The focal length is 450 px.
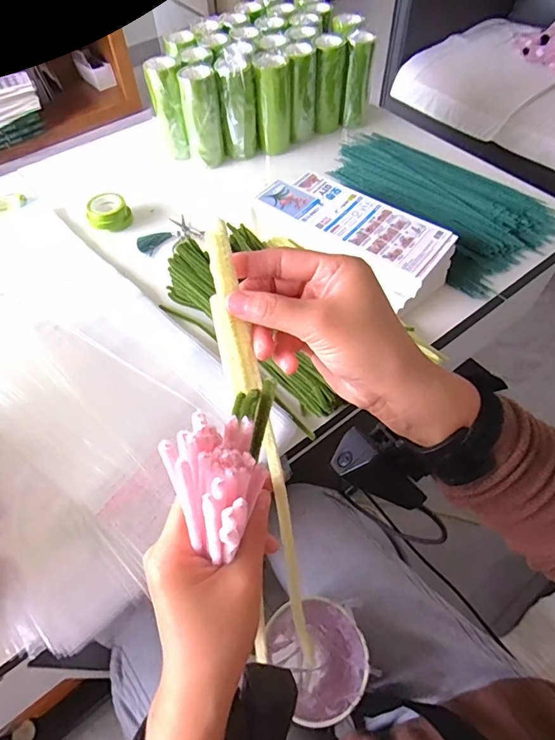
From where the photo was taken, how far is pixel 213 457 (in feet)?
0.647

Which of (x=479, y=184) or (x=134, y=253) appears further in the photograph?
(x=479, y=184)

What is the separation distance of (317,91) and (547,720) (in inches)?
37.74

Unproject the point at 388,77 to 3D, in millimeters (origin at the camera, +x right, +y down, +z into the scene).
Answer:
(385, -1019, 1577)

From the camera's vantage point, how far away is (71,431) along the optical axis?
0.527m

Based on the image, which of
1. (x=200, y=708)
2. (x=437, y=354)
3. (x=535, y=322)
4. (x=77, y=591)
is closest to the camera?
(x=200, y=708)

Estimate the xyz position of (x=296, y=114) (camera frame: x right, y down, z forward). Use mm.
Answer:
(37, -483, 855)

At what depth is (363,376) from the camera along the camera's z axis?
0.782ft

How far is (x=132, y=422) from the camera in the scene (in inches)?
20.89

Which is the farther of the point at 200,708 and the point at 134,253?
the point at 134,253

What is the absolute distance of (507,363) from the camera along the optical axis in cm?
132.3

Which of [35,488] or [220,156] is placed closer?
[35,488]

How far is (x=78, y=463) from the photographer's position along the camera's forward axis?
0.504 meters

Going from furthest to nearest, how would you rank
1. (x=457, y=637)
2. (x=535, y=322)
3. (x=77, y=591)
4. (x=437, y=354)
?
(x=535, y=322) > (x=437, y=354) > (x=457, y=637) > (x=77, y=591)

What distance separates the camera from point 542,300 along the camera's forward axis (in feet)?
4.316

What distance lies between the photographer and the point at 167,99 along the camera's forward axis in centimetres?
78.7

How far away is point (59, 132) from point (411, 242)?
2.005 m

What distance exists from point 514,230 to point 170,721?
755 millimetres

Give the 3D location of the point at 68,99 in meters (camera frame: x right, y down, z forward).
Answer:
(-0.960, -1.238, 2.074)

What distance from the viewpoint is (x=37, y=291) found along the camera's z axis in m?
0.666

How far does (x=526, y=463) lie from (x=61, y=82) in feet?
9.025

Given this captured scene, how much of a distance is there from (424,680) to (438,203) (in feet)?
2.169

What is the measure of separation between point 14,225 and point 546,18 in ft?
6.429
